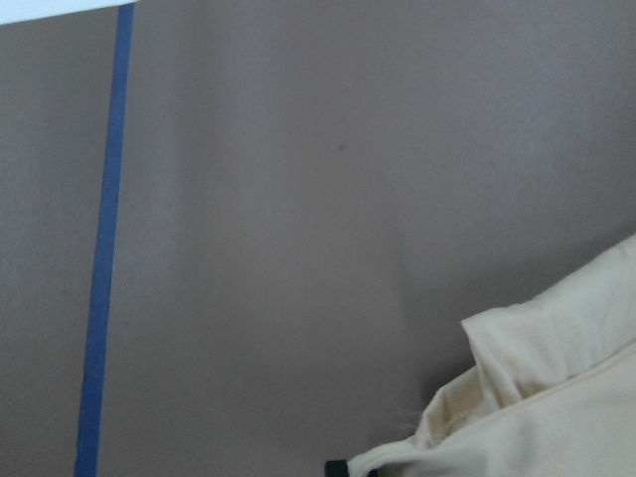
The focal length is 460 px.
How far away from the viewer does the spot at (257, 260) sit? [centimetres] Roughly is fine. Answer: 23 centimetres
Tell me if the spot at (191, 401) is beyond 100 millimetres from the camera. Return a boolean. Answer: True
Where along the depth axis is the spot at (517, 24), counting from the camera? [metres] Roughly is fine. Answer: 0.25 metres
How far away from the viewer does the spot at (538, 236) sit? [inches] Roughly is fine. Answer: 8 inches
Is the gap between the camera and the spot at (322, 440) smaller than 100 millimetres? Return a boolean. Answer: False
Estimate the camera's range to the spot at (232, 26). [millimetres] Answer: 281 millimetres
